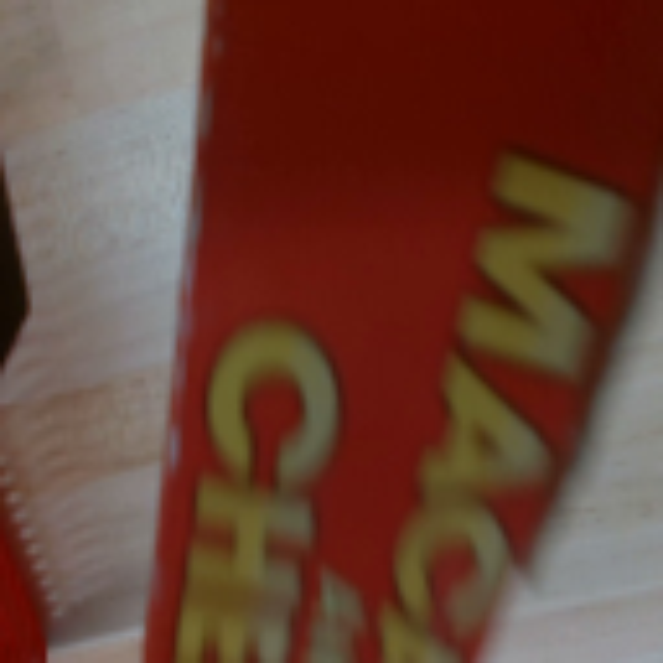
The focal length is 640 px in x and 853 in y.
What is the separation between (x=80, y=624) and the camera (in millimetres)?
296

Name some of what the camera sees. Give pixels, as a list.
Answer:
- carton [391, 365]
